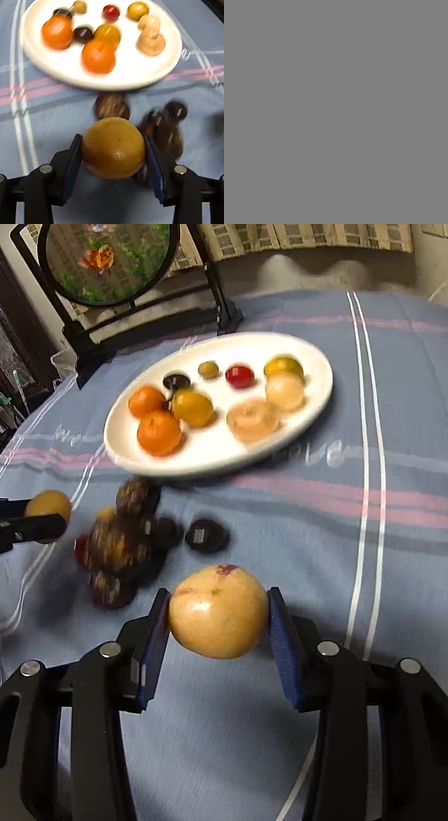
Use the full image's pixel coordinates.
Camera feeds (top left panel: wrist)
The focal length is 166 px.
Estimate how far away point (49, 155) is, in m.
0.163
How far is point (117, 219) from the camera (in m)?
0.139
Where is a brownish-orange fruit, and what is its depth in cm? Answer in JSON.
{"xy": [113, 148], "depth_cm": 9.9}
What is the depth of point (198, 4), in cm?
39.7
